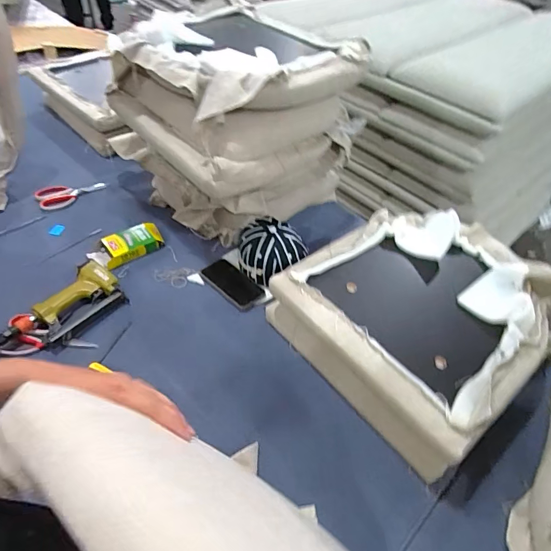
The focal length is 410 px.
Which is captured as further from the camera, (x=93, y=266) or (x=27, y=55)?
(x=27, y=55)

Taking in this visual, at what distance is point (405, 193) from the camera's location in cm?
166.0

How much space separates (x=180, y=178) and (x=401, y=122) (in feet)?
2.828

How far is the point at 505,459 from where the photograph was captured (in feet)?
2.411

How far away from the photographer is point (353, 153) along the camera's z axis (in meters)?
1.675

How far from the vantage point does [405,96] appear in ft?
4.446

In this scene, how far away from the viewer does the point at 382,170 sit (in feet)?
5.461

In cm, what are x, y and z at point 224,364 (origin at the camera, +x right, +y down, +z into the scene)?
(-10.4, 18.5, 85.0)

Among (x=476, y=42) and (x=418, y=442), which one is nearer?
(x=418, y=442)

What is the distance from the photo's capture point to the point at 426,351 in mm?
803

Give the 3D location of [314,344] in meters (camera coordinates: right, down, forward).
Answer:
(0.082, 0.144, 0.848)

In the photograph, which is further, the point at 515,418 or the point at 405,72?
the point at 405,72

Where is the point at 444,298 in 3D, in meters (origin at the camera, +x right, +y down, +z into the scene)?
(0.352, 0.048, 0.838)

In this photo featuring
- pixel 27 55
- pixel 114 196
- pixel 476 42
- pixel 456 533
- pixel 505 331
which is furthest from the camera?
pixel 27 55

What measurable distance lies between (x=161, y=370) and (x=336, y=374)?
353 millimetres

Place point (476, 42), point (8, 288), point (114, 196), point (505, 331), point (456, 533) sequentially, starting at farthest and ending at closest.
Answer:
point (476, 42)
point (114, 196)
point (8, 288)
point (505, 331)
point (456, 533)

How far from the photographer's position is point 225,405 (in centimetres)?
79.7

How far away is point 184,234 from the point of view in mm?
1080

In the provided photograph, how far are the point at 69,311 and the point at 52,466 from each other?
0.628 m

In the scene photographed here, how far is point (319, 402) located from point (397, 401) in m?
0.161

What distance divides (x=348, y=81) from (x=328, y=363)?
0.659 metres

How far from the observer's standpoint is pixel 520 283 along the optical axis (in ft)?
2.669

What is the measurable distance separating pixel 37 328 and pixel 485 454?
2.976 feet
